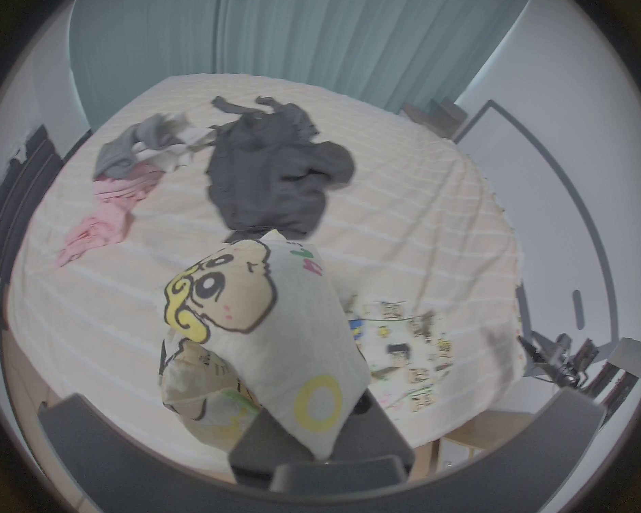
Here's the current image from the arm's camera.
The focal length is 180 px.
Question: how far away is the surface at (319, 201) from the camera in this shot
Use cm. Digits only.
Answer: 33.2

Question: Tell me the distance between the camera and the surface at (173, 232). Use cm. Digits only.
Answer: 26.7

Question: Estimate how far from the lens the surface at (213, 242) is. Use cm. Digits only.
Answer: 28.2

